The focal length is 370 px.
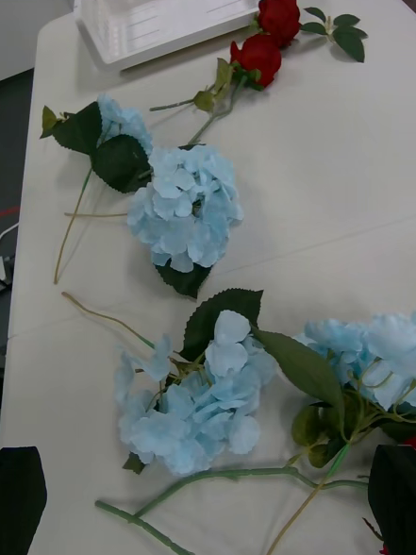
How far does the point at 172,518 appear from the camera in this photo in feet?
1.160

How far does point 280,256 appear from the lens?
45.9cm

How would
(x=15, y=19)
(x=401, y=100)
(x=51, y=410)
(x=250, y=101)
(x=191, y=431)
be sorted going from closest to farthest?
(x=191, y=431)
(x=51, y=410)
(x=401, y=100)
(x=250, y=101)
(x=15, y=19)

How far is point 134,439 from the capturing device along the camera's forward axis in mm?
310

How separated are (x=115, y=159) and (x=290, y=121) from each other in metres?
0.271

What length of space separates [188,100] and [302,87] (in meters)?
0.195

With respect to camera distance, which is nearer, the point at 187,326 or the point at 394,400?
the point at 394,400

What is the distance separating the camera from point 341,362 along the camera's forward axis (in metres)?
0.334

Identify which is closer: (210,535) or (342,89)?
(210,535)

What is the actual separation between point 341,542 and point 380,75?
0.609m

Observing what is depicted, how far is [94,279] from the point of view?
1.672ft

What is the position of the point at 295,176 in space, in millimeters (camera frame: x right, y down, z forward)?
(120, -138, 512)

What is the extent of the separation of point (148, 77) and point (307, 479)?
0.715 meters

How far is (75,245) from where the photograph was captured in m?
0.548

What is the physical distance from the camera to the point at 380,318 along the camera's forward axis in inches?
12.20

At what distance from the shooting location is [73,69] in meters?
0.799

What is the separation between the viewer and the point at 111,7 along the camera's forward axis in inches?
32.62

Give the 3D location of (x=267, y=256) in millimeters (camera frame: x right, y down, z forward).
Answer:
(74, -27, 463)

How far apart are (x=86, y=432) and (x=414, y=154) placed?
0.531m

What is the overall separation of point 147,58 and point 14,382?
2.017ft

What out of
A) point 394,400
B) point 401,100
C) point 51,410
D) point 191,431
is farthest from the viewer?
point 401,100

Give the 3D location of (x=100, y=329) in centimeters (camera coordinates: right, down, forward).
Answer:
(-13.7, 6.7, 47.0)

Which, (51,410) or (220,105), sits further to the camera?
(220,105)
